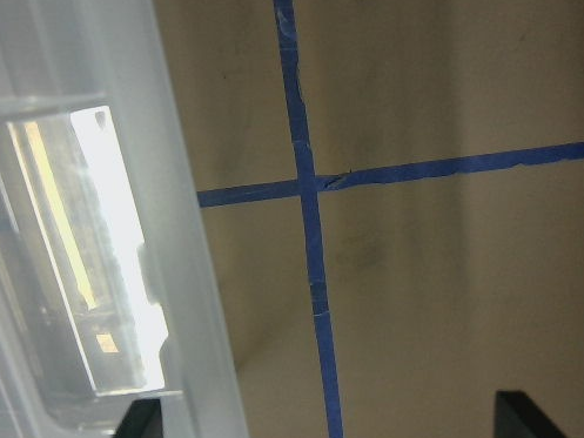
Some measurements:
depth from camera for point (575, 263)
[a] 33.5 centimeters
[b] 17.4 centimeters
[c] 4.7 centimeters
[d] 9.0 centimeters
a
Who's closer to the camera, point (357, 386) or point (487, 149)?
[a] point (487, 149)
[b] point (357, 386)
a
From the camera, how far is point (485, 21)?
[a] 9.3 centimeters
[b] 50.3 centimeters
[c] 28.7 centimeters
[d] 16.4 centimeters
c
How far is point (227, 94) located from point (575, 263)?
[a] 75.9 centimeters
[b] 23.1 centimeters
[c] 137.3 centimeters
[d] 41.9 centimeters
b
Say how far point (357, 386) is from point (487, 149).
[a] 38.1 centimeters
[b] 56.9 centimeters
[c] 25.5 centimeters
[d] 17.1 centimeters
d
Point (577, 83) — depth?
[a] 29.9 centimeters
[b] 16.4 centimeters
a
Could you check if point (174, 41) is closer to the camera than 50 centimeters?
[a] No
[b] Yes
b
